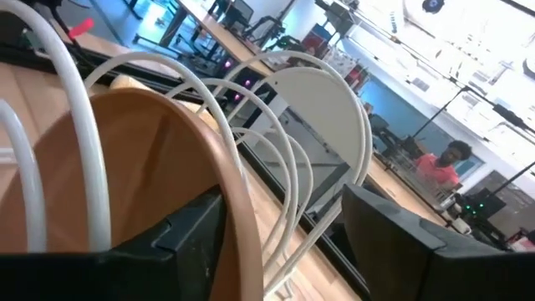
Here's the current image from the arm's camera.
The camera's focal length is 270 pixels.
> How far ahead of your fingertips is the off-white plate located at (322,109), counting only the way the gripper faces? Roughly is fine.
Around 208 mm.
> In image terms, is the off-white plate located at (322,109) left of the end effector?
No.
